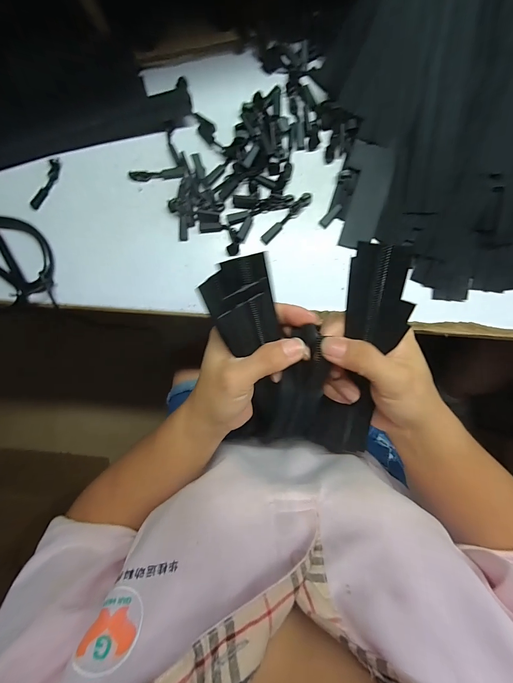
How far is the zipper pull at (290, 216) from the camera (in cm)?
30.2
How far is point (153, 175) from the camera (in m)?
0.31
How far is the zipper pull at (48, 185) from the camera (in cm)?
32.3
